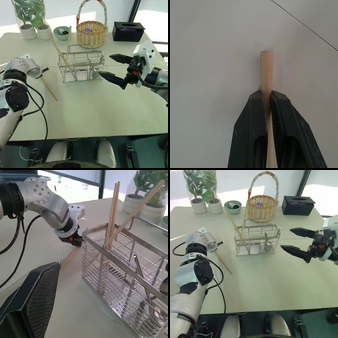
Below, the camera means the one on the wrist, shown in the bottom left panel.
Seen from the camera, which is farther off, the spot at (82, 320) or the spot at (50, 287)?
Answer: The spot at (82, 320), by depth.
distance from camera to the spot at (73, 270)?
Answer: The depth is 0.403 metres.
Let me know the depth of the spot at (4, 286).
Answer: Estimated at 0.348 metres.
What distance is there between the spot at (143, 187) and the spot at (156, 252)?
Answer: About 0.515 metres.
